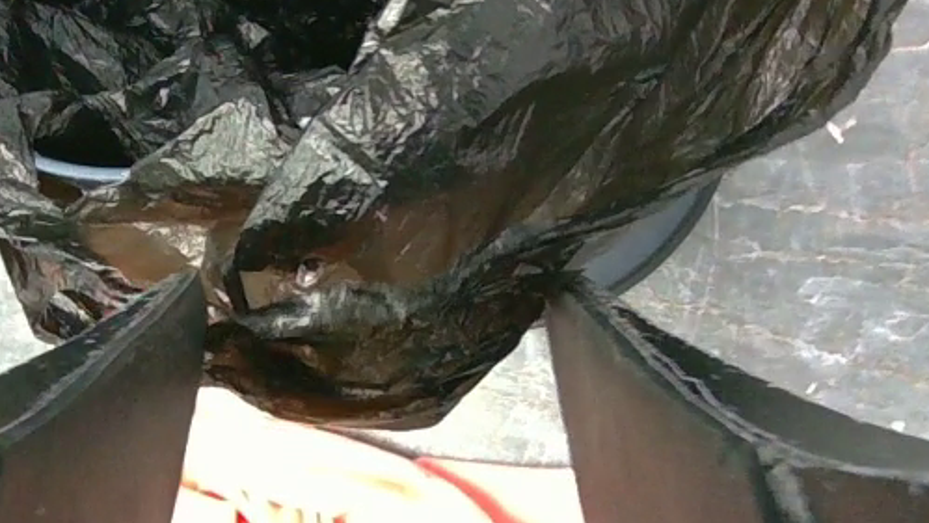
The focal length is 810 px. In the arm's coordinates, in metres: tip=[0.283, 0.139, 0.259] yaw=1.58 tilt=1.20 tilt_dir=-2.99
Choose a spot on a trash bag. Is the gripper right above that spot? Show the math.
Trash bag: pixel (401, 0)
Where the gripper would land: (374, 288)
Error right in the image ≈ 0.021 m
Error up in the image ≈ 0.034 m
Image right, in the arm's axes = (cos(yaw), sin(yaw)) = (cos(1.58), sin(1.58)) = (-0.009, 1.000)
Image up, in the arm's axes = (-sin(yaw), cos(yaw)) = (-1.000, -0.009)
Move = error right × image right + error up × image up = 0.021 × (-0.009, 1.000) + 0.034 × (-1.000, -0.009) = (-0.034, 0.021) m
Goal = tip + move = (0.283, 0.139) + (-0.034, 0.021) = (0.249, 0.160) m
Length of the move = √((-0.034)² + 0.021²) = 0.040 m
Lined up (within 0.02 m)? 0.040 ≥ 0.02, so no
